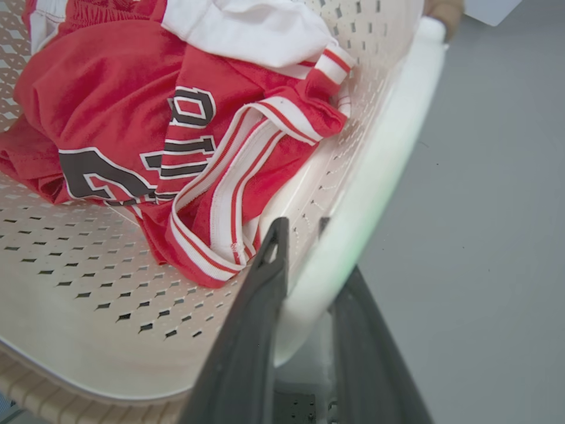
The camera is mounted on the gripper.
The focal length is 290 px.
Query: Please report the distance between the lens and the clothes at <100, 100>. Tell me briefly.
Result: It's about 0.195 m away.
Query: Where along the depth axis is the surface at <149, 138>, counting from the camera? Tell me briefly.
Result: The depth is 0.197 m.
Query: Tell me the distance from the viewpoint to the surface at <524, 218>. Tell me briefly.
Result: The camera is 0.219 m from the surface at <524, 218>.
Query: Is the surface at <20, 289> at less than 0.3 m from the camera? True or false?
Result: true
